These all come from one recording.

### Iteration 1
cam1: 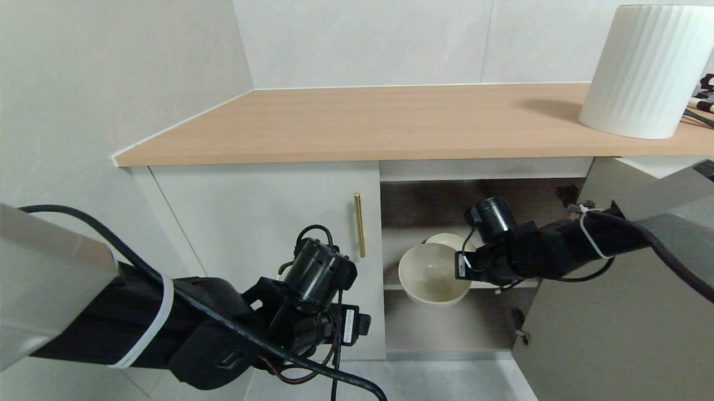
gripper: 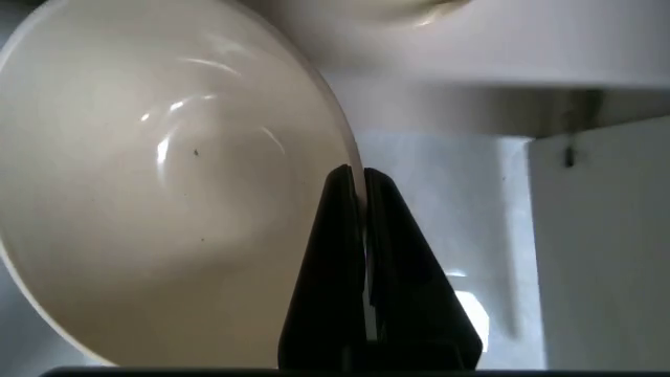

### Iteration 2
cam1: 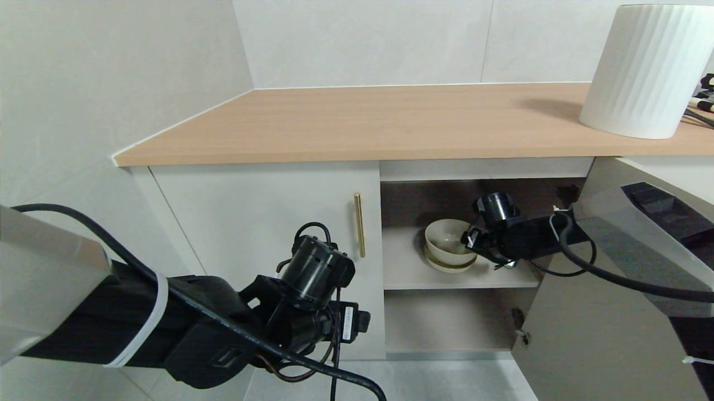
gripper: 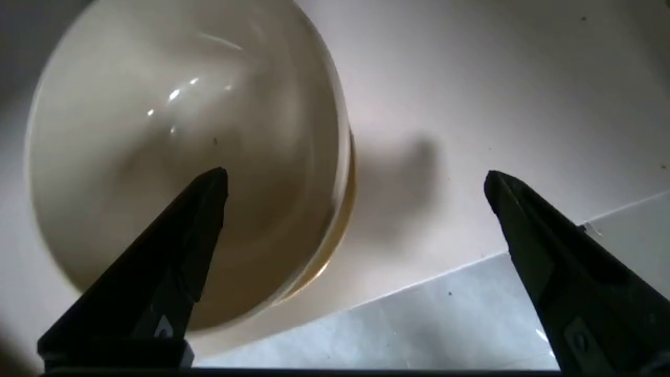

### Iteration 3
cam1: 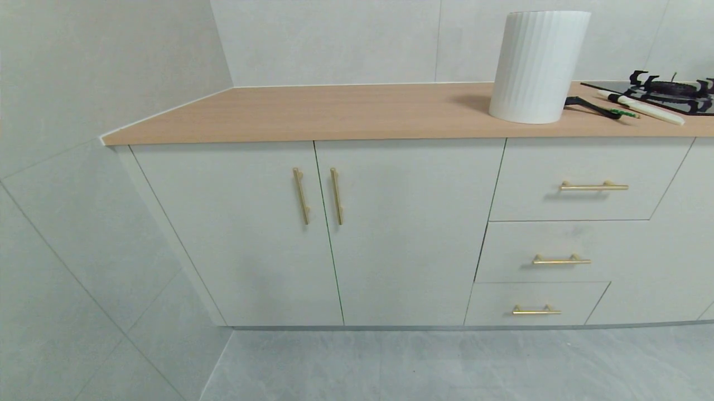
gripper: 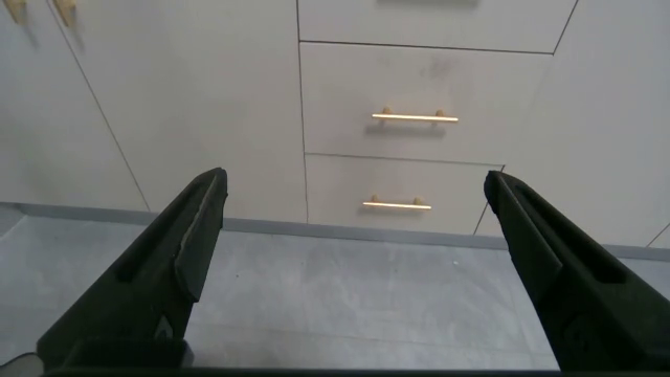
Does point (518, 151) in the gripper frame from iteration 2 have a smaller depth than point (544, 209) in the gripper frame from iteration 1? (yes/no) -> yes
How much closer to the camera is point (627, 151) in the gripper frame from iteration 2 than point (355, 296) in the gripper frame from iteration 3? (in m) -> 0.663 meters
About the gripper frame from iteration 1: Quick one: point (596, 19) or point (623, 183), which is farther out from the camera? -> point (623, 183)
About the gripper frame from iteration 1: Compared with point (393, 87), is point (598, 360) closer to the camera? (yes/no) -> yes
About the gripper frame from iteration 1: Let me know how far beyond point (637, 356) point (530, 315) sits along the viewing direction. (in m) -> roughly 0.317 meters
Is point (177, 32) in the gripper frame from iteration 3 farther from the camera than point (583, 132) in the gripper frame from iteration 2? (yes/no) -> yes
